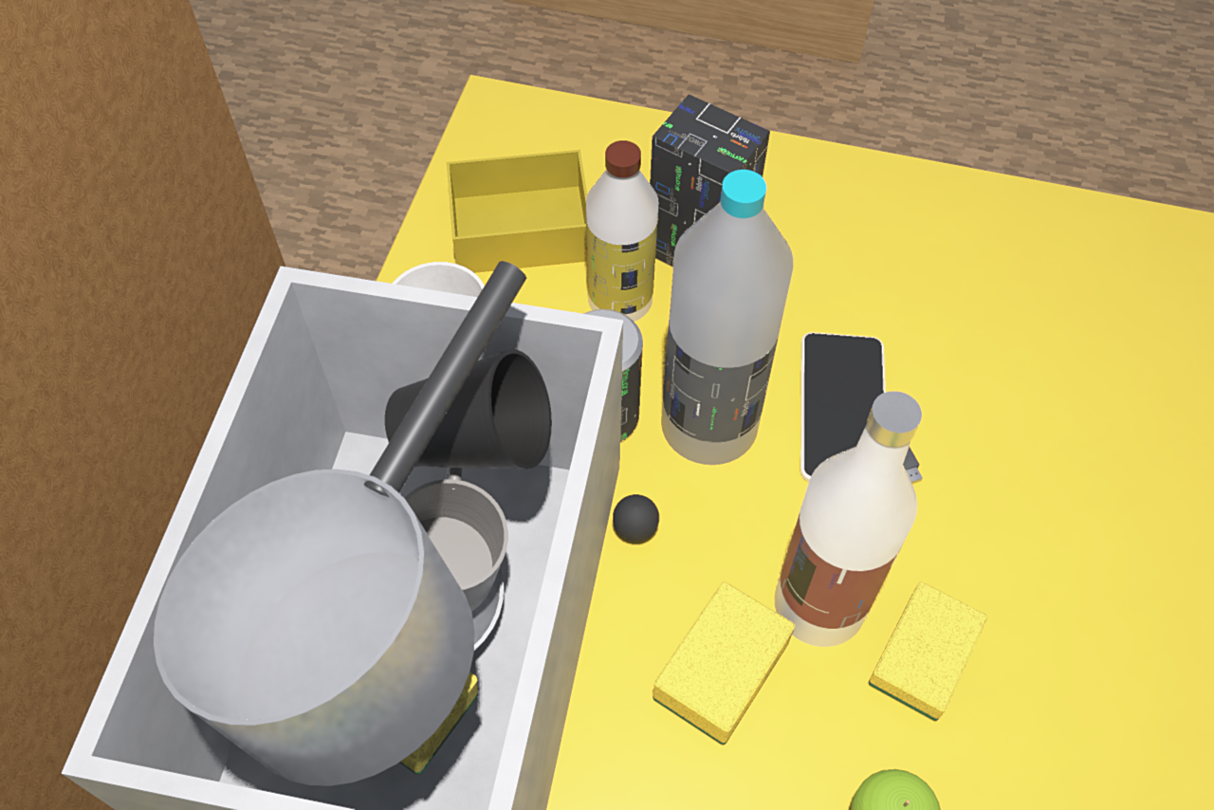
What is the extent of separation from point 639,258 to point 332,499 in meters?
0.399

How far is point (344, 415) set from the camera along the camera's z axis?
1032mm

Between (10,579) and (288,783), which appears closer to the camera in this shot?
(288,783)

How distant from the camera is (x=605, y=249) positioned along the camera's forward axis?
1.036 metres

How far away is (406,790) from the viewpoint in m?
0.891

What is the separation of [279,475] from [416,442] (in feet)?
0.729

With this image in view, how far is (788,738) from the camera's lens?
915mm

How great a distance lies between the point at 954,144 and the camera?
251.9 cm

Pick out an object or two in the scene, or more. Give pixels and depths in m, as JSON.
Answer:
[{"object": "pot", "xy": [330, 602], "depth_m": 0.793}, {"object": "sponge", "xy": [928, 651], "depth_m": 0.923}]

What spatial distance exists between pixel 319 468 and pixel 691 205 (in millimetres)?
404

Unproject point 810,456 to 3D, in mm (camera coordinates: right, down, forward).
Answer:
(179, 45, 1038)

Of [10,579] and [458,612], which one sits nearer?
[458,612]

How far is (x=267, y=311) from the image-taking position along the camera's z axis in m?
0.858

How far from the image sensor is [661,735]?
916mm

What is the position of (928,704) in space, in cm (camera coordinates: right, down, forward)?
(24.6, 22.9, 90.4)

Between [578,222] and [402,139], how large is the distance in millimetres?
1449

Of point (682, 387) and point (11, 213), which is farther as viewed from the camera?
point (11, 213)

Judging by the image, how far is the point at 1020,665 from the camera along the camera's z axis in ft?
3.105
